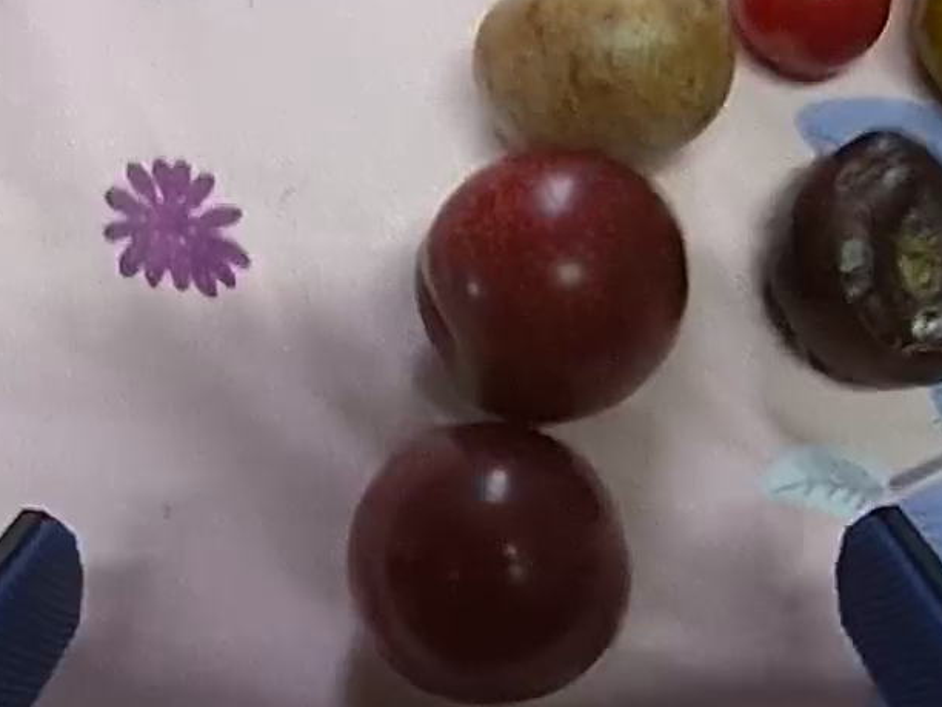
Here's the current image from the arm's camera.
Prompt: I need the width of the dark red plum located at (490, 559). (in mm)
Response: 37 millimeters

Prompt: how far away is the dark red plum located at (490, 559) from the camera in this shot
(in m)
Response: 0.112 meters

